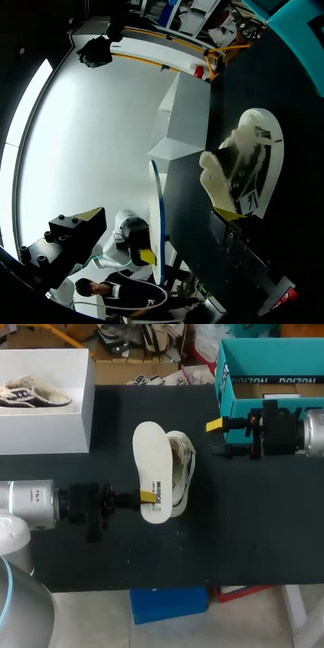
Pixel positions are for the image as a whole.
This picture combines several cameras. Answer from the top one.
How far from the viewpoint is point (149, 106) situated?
5.558ft

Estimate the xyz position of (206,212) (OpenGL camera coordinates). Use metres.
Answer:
(0.123, -0.140, -0.361)

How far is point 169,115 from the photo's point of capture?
82.3 cm

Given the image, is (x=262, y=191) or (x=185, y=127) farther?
(x=185, y=127)

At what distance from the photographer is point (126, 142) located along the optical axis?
1.61 meters

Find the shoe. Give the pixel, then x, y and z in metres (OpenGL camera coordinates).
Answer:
[245, 169], at (0.120, -0.011, -0.181)

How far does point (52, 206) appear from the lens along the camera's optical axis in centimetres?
132.8

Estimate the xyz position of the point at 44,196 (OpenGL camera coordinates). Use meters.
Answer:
(-1.490, -0.440, -1.312)

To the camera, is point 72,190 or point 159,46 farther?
point 159,46

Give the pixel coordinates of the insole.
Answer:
(156, 230)

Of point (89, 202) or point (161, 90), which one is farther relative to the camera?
point (161, 90)

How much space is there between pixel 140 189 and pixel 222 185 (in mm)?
1444

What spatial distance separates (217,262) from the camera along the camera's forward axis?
24.7 centimetres

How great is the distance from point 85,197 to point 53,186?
46.7cm

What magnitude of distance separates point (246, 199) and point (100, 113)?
175.8 centimetres

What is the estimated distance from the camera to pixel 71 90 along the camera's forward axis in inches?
58.90

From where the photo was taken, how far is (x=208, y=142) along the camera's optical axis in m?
0.45

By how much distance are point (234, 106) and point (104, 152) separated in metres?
1.48

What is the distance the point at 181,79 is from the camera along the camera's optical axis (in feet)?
1.53
